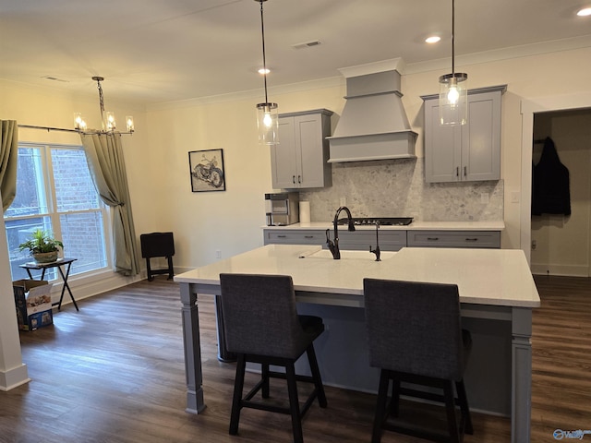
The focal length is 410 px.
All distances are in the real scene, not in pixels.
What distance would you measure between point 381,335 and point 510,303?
1.86 feet

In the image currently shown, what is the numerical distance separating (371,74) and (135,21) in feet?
8.40

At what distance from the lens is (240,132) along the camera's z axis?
5824 mm

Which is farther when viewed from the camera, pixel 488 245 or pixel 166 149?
pixel 166 149

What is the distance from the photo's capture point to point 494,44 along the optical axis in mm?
4094

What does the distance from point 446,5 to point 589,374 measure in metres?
2.80

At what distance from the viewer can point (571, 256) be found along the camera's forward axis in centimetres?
547

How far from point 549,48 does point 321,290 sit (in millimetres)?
3863

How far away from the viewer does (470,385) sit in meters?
2.36

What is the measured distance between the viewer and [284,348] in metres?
2.08

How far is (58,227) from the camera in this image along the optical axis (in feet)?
16.8

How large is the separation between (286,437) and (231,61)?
3.54 m

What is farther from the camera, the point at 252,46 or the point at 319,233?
the point at 319,233

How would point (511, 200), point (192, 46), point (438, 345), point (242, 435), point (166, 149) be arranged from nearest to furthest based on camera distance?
point (438, 345) → point (242, 435) → point (192, 46) → point (511, 200) → point (166, 149)

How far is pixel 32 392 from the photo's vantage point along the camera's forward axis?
9.45ft

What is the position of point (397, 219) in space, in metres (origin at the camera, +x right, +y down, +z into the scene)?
(1.22, -0.03, 4.89)

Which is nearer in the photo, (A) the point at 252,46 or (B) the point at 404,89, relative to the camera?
(A) the point at 252,46

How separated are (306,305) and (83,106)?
439 centimetres

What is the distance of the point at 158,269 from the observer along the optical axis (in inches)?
255

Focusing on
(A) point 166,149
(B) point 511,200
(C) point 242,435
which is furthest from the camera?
(A) point 166,149

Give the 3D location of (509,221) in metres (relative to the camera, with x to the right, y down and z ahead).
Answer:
(2.38, 0.01, 4.55)

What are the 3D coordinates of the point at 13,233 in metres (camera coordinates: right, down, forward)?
(-3.20, 0.14, 4.63)

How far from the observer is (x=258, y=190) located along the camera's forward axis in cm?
582
